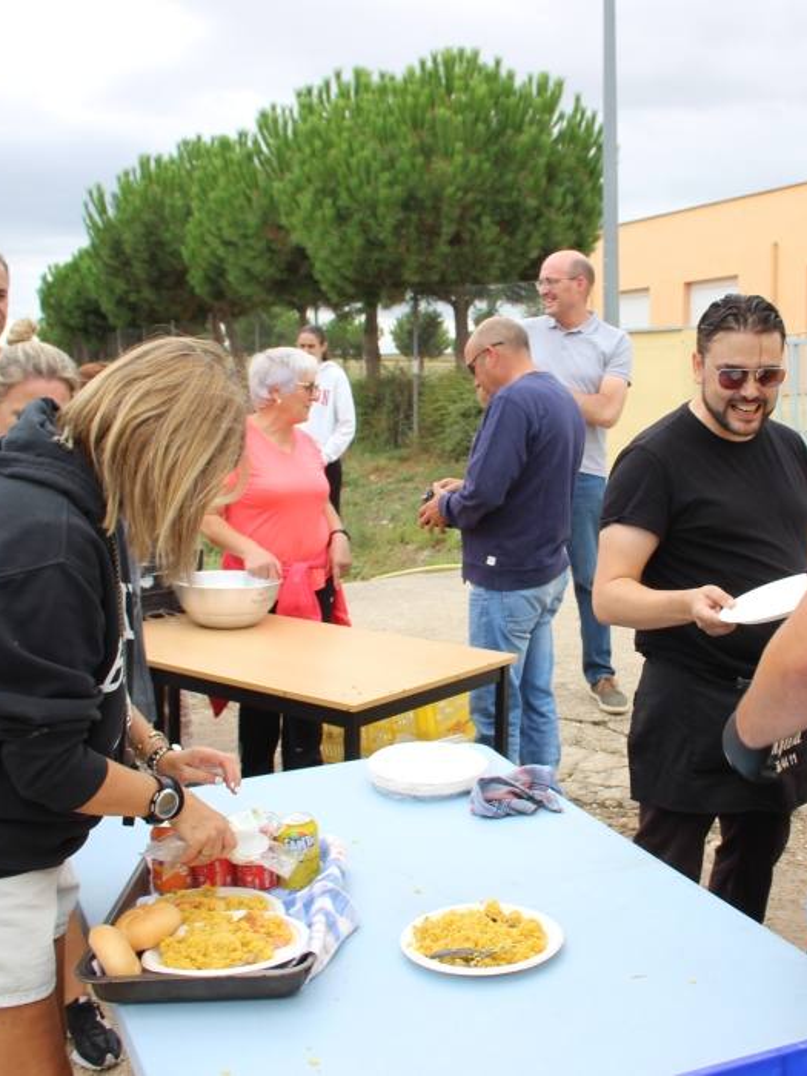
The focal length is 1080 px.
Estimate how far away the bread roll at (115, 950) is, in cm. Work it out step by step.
Opposite edges: (99, 924), (126, 977)
Actual size ≈ 8.2 cm
Size in the image = √((126 − 99)² + (977 − 924)²) = 59 px
Depth = focal length × actual size / size in the image = 1080 × 8.2 / 59 = 150.1 cm
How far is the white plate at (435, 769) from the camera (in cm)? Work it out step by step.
Opposite edges: (367, 767), (490, 762)
Actual size ≈ 26.9 cm
Size in the image = √((490 − 367)² + (767 − 762)²) = 123 px
Depth = focal length × actual size / size in the image = 1080 × 26.9 / 123 = 236.2 cm
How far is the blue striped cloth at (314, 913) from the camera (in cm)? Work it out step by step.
Opposite edges: (327, 837), (314, 974)
Actual size ≈ 21.7 cm
Size in the image = √((327 − 314)² + (974 − 837)²) = 138 px
Depth = focal length × actual size / size in the image = 1080 × 21.7 / 138 = 169.8 cm
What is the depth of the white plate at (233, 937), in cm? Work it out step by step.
Opposite edges: (145, 950), (305, 950)
Actual size ≈ 22.7 cm
Size in the image = 305 − 145 = 160 px
Depth = focal length × actual size / size in the image = 1080 × 22.7 / 160 = 153.2 cm
